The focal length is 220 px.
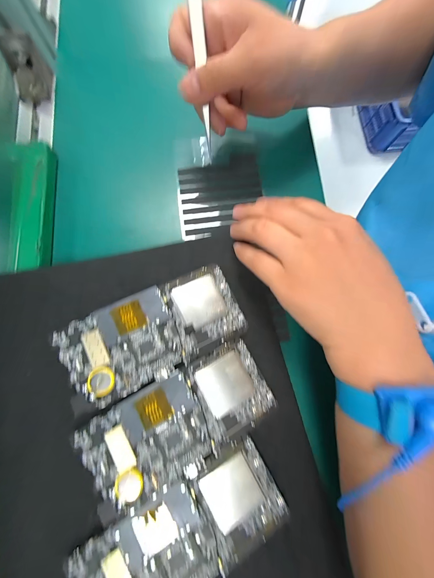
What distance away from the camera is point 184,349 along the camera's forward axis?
19.5 centimetres

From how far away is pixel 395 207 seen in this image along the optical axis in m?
0.192

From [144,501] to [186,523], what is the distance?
37 millimetres

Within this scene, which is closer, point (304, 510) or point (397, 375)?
point (397, 375)

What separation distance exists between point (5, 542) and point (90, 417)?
3.53 inches

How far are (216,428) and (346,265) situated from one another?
6.36 inches

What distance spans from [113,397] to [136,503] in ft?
0.259

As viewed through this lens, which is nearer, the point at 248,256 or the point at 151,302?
the point at 248,256

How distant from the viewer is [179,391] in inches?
7.30

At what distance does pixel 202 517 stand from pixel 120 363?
135 millimetres

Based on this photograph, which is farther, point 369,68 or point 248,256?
point 369,68

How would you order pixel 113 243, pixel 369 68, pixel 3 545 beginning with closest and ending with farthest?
pixel 3 545
pixel 369 68
pixel 113 243

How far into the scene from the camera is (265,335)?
21.6cm

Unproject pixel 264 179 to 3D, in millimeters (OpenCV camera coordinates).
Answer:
(53, -123, 248)

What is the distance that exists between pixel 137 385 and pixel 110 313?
2.53 inches

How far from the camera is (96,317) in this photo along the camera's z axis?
0.622 feet

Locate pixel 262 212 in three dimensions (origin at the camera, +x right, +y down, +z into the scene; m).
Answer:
(0.035, -0.060, 0.173)

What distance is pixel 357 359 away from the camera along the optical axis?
0.429 ft

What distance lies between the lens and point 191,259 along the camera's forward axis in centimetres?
22.3

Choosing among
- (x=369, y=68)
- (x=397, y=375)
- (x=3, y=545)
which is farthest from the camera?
(x=369, y=68)

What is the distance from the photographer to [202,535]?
170mm

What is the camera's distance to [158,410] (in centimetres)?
18.1

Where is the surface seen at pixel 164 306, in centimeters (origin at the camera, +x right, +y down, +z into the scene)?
(-4.7, 1.6, 19.7)
